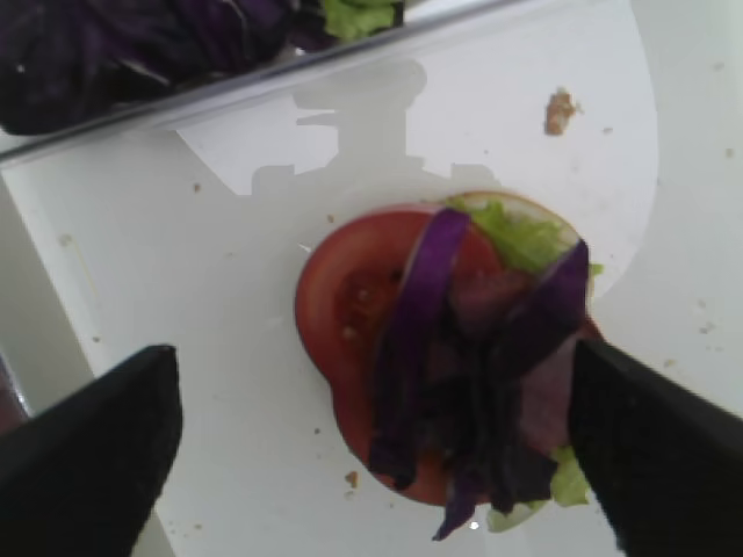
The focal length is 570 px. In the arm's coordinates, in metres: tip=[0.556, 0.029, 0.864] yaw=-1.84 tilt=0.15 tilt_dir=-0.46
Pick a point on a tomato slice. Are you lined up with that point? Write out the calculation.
Tomato slice: at (348, 301)
Where the gripper would land: (373, 342)
Offset right in the picture ≈ -0.006 m
Offset up in the picture ≈ 0.006 m
Picture right, in the arm's axes = (cos(yaw), sin(yaw)) = (cos(-1.84), sin(-1.84)) = (-0.266, -0.964)
Picture up, in the arm's axes = (-sin(yaw), cos(yaw)) = (0.964, -0.266)
Move = offset right × picture right + offset up × picture up = -0.006 × (-0.266, -0.964) + 0.006 × (0.964, -0.266) = (0.007, 0.004) m
Target = tip + move = (0.556, 0.029) + (0.007, 0.004) = (0.563, 0.033) m
Distance to move = √(0.007² + 0.004²) = 0.008 m
Lined up (within 0.02 m)? 0.008 < 0.02, so yes
